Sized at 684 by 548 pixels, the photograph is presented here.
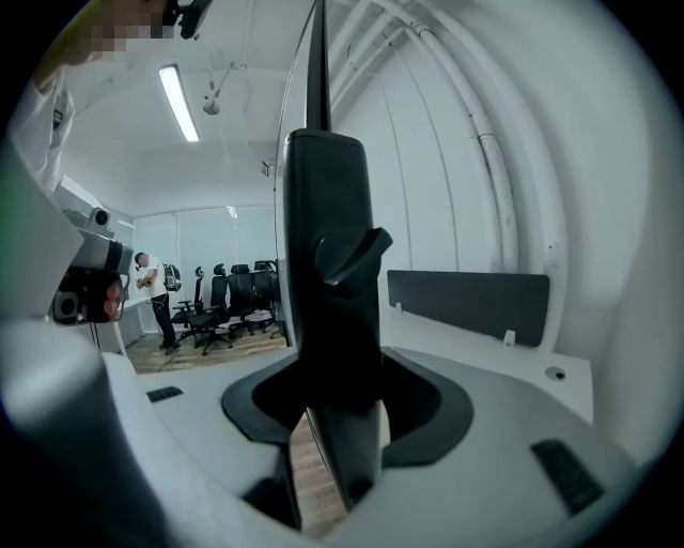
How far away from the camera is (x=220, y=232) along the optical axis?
2627 mm

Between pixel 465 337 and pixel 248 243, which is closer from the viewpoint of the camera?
pixel 465 337

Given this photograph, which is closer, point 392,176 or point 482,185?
point 482,185

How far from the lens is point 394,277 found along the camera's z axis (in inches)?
37.28

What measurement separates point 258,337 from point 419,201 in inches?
108.02

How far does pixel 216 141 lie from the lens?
2.201 meters

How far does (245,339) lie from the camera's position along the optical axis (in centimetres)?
220.5

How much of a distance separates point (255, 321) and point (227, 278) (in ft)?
3.156

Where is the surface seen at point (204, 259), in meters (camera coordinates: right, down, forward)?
(-2.644, -0.210, 2.511)

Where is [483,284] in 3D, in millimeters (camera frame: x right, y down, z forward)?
(555, 54, 521)

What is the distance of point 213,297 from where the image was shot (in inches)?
83.65

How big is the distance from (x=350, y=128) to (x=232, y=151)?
2.894 metres

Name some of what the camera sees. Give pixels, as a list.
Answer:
- black bracket [326,237]

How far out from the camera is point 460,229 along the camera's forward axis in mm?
628

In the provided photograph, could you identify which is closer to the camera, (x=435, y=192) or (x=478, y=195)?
(x=478, y=195)

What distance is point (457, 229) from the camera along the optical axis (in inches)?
25.13

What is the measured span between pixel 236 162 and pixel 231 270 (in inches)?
88.44

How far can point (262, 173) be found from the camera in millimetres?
2854
